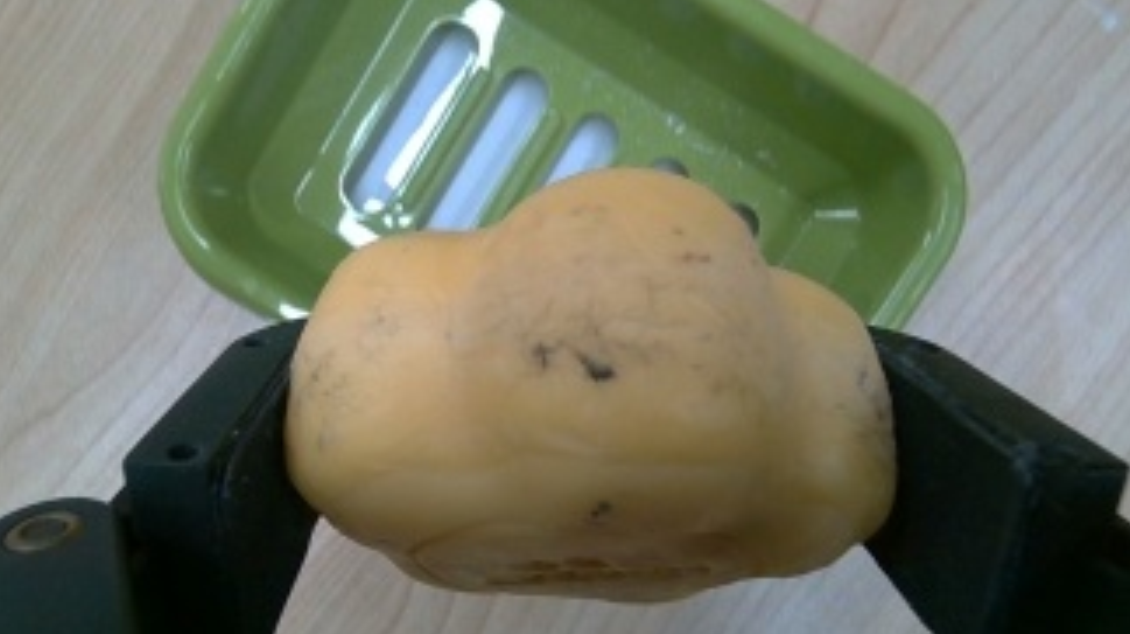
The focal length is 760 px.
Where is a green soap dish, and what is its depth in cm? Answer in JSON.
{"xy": [435, 71], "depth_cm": 15.7}
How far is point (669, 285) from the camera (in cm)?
6.4
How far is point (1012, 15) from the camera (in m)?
0.17
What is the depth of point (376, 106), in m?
0.16
